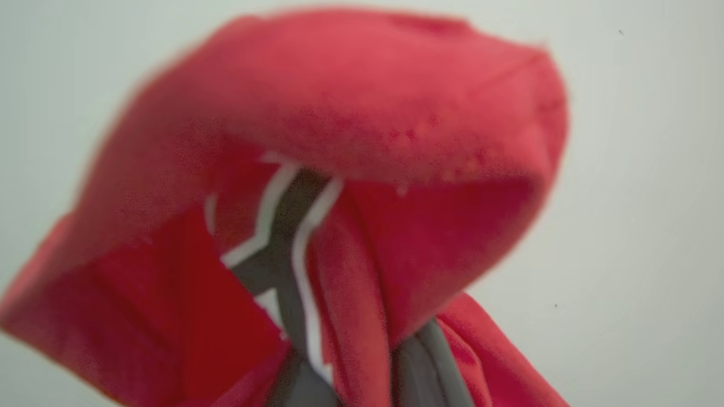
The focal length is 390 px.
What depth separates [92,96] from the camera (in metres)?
0.409

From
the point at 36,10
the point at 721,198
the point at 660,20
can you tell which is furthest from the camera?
the point at 721,198

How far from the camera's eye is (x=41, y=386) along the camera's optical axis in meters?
0.448

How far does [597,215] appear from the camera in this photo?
20.11 inches

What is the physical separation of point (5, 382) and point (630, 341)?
843mm

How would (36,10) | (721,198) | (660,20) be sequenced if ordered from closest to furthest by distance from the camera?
1. (36,10)
2. (660,20)
3. (721,198)

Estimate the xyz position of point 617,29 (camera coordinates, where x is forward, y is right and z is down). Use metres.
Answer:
(0.470, 0.315, -0.216)

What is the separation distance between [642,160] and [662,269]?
17.3cm

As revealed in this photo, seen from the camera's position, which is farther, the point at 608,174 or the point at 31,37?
the point at 608,174

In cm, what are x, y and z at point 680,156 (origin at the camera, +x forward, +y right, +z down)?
(51.4, 44.1, -6.7)

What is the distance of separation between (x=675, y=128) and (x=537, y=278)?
0.913 feet

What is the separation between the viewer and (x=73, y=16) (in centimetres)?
39.5

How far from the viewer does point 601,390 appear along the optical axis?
22.17 inches

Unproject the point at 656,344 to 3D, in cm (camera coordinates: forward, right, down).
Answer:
(56.2, 46.0, 21.9)

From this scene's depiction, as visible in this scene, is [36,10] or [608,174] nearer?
[36,10]

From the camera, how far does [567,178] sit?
49.6cm

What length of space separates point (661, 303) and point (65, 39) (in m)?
0.831

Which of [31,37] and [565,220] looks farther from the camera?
[565,220]

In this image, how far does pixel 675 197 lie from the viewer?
0.523 metres

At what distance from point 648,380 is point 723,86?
454mm

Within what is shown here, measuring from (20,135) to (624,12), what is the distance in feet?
2.297

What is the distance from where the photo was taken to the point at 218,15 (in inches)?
16.31

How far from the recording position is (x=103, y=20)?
400 mm
